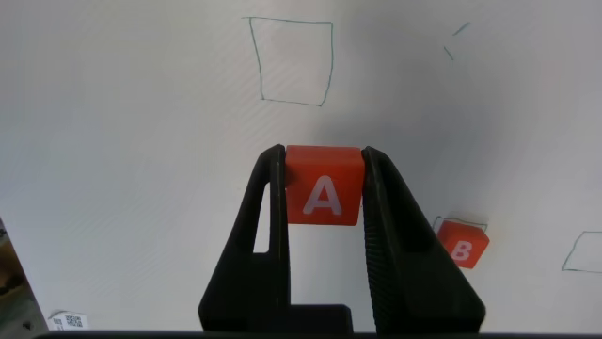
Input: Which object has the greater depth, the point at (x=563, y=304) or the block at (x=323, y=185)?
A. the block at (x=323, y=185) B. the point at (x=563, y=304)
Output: B.
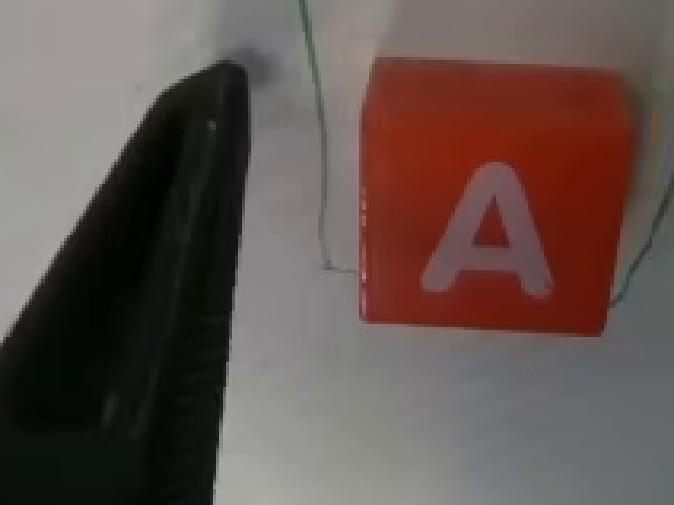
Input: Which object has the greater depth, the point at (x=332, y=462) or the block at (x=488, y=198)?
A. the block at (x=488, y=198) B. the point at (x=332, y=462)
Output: B.
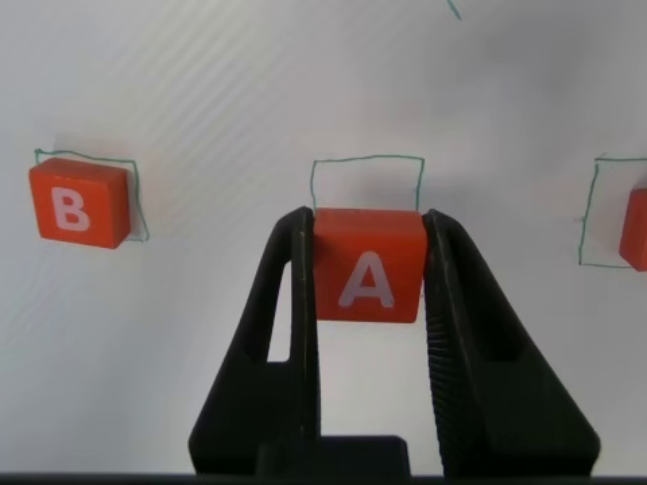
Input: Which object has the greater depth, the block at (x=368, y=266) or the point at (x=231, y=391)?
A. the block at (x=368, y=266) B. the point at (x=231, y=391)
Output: A.
